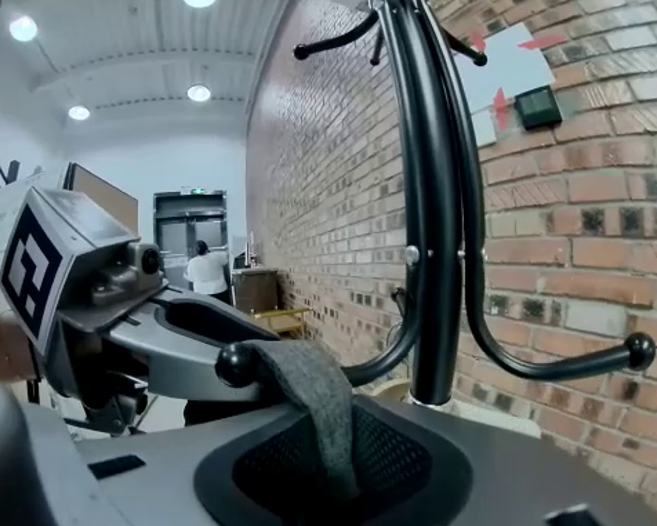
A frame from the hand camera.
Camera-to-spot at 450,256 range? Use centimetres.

12.1 centimeters

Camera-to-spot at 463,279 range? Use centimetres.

12.4 centimeters

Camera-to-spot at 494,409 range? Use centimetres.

34.5 centimeters

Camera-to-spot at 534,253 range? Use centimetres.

31.2 centimeters

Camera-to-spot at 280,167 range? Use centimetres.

191.8 centimeters

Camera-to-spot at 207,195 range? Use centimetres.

448.7 centimeters

